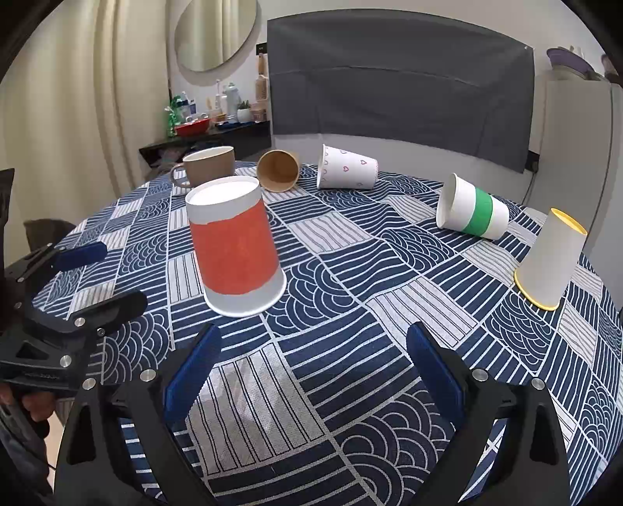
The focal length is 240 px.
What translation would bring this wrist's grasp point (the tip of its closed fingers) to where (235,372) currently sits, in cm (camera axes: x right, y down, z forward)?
(-5.0, 3.7, 0.8)

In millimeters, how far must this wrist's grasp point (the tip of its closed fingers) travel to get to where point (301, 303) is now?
58

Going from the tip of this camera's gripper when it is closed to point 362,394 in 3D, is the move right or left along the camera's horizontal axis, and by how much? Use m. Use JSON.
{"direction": "right", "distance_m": 0.030}

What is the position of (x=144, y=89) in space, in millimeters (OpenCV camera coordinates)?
(-879, -898, 787)

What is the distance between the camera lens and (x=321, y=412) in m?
0.12

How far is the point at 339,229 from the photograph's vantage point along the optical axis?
0.903 feet

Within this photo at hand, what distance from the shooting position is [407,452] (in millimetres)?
91

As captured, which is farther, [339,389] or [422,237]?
[422,237]

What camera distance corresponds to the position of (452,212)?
0.791ft

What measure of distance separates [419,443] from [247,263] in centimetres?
15.9

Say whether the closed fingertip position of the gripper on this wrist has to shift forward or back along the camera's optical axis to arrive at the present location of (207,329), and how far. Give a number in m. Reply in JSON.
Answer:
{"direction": "back", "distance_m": 0.029}

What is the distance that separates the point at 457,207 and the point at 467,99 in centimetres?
79.4

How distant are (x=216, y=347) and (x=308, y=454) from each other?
0.248 ft

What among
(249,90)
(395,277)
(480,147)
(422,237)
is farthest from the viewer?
(249,90)

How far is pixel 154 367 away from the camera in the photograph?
133mm

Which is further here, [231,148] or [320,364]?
[231,148]

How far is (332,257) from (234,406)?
6.34 inches

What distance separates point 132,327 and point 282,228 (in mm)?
197

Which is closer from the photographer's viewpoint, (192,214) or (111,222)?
(192,214)

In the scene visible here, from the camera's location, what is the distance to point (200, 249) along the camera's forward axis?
152 millimetres

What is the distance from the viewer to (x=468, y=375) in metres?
0.07

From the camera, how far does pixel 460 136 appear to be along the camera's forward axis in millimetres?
716

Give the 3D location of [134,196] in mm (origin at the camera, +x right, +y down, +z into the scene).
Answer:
(-414, -147, 436)

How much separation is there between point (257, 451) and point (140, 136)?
139.1cm

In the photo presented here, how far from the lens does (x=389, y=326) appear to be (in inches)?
6.51

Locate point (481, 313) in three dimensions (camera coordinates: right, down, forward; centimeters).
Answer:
(14.9, 4.8, 16.6)

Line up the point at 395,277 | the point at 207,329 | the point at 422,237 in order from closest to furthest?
the point at 207,329
the point at 395,277
the point at 422,237
